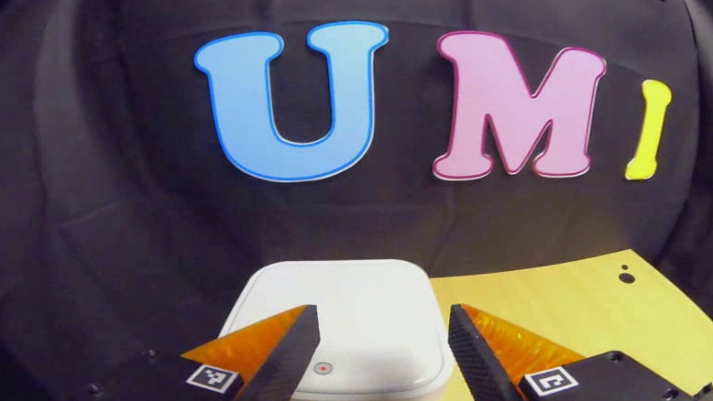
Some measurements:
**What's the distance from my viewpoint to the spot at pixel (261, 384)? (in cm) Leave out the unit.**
7.6

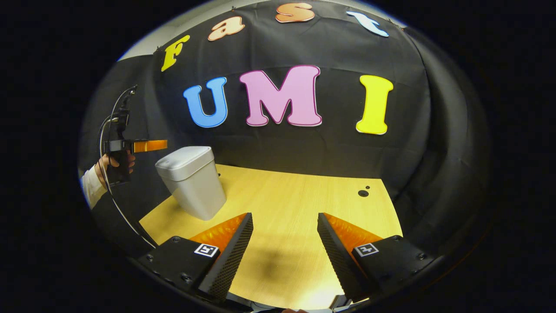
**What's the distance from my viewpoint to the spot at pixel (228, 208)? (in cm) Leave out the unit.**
54.4

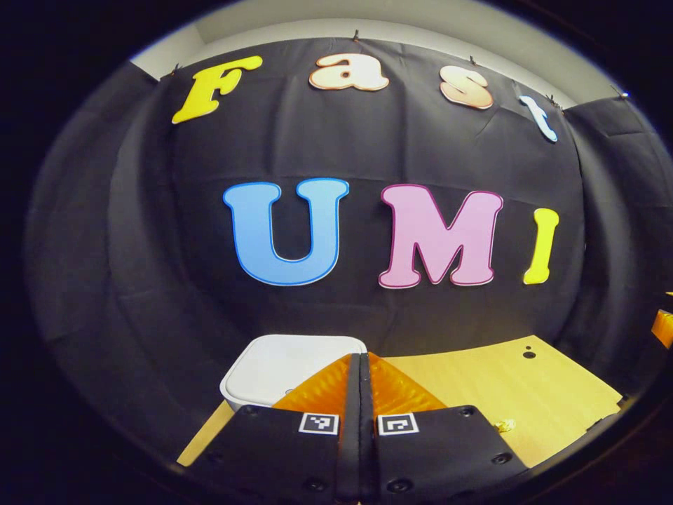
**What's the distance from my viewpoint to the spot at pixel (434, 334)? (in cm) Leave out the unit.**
64.9

